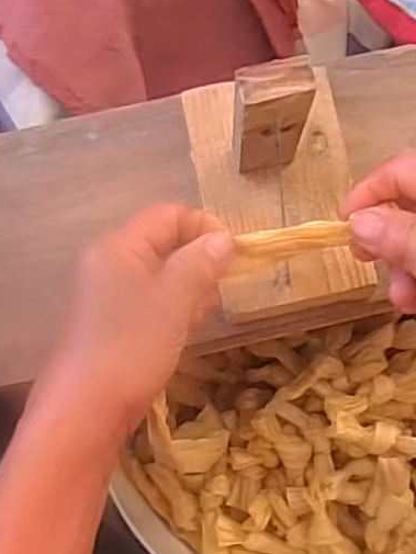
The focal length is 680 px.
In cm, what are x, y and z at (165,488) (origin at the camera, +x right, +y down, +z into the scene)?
(-3.0, 15.1, 46.8)

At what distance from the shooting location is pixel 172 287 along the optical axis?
30.4 centimetres

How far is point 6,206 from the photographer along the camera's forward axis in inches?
17.03

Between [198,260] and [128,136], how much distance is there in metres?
0.152

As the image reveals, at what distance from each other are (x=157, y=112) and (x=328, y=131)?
107 mm

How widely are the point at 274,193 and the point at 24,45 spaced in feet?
1.126

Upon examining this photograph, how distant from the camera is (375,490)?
0.461 meters

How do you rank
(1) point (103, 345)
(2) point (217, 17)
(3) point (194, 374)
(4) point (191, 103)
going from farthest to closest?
(2) point (217, 17) → (3) point (194, 374) → (4) point (191, 103) → (1) point (103, 345)

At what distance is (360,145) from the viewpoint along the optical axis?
434 millimetres

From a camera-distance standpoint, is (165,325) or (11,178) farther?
(11,178)

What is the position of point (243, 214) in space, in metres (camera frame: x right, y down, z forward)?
(0.021, -0.035, 0.402)

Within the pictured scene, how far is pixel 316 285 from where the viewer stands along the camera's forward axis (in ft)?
1.269

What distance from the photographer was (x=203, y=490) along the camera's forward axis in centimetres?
46.3

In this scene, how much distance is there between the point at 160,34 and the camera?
0.761 m

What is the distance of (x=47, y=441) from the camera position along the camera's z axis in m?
0.273

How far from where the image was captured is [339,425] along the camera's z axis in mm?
432

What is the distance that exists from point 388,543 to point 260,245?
25.7 centimetres

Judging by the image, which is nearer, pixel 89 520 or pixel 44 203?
pixel 89 520

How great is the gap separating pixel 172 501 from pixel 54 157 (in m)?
0.243

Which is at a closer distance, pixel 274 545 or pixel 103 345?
pixel 103 345

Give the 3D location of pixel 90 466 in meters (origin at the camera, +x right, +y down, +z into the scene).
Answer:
(-0.050, 0.081, 0.284)

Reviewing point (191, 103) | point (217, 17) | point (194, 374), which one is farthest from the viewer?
point (217, 17)

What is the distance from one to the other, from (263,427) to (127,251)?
20.1 cm
